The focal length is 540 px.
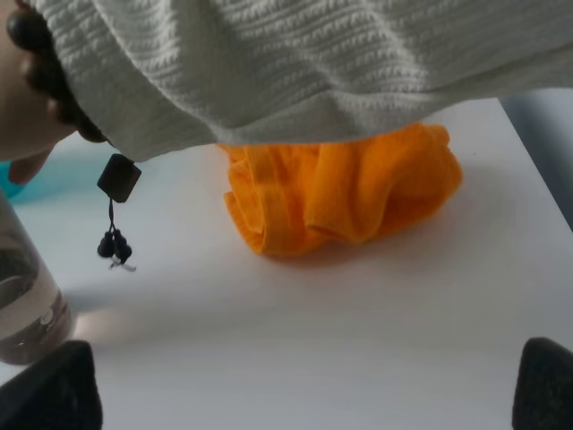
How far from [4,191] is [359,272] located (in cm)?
31.9

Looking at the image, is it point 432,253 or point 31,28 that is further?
point 432,253

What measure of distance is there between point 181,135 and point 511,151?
42.9 centimetres

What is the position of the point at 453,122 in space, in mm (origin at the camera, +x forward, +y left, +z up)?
(584, -176, 99)

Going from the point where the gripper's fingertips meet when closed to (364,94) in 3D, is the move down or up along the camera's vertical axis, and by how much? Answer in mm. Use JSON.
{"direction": "up", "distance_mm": 73}

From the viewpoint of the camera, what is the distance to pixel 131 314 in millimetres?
419

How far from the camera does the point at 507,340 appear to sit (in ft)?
1.360

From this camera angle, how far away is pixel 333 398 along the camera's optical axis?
0.380 m

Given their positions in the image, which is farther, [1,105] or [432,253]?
[432,253]

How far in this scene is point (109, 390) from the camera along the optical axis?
38.0 centimetres

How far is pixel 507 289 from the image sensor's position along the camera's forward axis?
0.445 m

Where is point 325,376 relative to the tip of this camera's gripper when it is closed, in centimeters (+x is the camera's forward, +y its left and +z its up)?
(27.0, -2.4, -8.5)

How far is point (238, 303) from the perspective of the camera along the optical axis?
428 mm

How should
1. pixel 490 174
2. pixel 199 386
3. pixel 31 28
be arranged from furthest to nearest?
pixel 490 174 > pixel 199 386 > pixel 31 28

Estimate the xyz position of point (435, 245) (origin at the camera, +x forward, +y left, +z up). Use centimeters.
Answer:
(47.2, -12.7, -2.5)

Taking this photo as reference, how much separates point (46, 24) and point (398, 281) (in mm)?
332

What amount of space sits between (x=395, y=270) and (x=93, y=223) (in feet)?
0.860

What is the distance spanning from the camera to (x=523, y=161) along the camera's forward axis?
0.547m

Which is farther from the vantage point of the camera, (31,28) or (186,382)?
(186,382)

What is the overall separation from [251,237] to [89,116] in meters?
0.244

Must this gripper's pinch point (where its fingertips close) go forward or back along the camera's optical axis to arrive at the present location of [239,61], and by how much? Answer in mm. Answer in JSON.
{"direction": "forward", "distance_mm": 66}

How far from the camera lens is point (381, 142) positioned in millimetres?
400

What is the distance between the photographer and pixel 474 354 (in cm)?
40.6

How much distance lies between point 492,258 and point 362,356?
5.93 inches

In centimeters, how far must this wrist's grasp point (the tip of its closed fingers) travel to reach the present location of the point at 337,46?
10.5

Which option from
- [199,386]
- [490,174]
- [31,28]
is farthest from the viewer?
[490,174]

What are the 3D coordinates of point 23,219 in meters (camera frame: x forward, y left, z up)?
(0.477, 0.229, -0.004)
